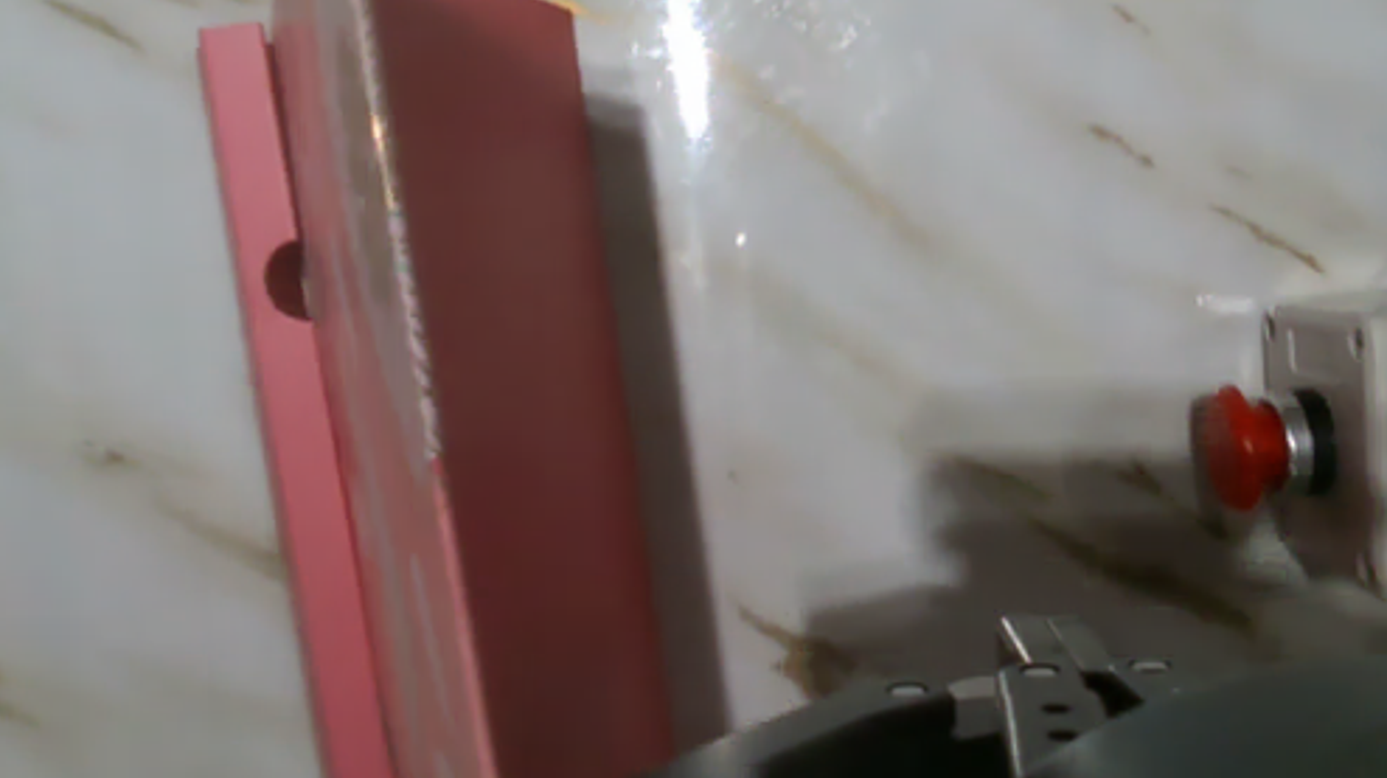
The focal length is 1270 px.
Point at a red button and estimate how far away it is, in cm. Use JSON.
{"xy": [1242, 439], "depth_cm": 33.1}
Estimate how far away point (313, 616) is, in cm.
35.6
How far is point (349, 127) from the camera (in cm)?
19.7
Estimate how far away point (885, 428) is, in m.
0.378
